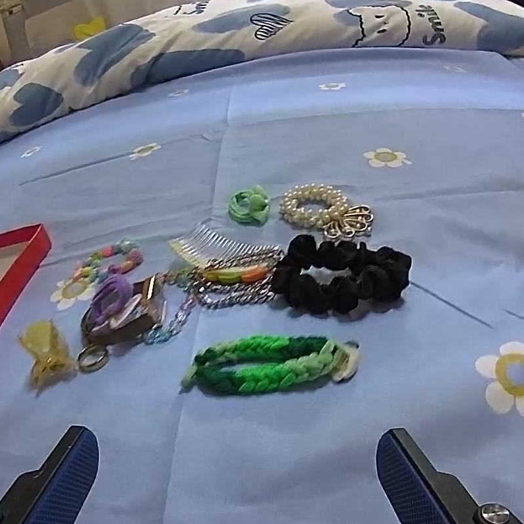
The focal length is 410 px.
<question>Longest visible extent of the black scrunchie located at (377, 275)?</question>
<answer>3.3 in</answer>
